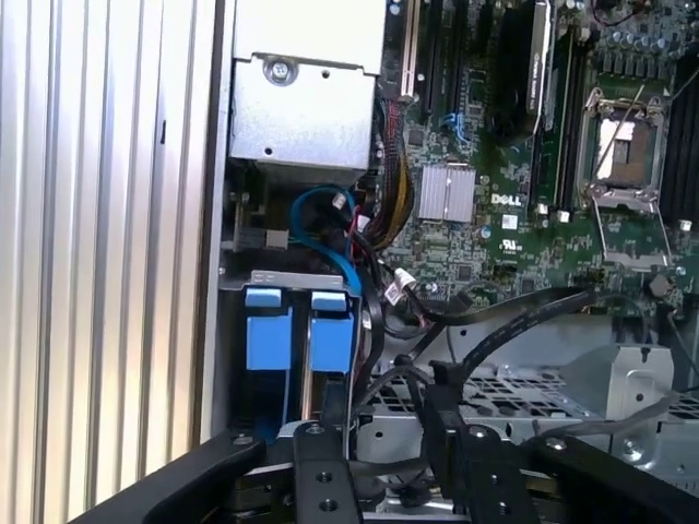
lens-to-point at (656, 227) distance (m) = 0.378
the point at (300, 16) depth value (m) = 0.186
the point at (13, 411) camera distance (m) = 0.333
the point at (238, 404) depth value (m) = 0.316
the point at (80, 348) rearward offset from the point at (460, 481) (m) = 0.240
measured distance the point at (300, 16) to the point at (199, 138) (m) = 0.187
